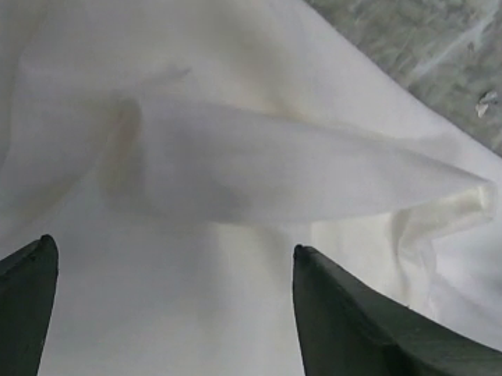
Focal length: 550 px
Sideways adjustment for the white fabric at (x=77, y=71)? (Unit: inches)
1.3 to the left
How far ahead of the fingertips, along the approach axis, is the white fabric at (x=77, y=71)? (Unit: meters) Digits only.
0.062
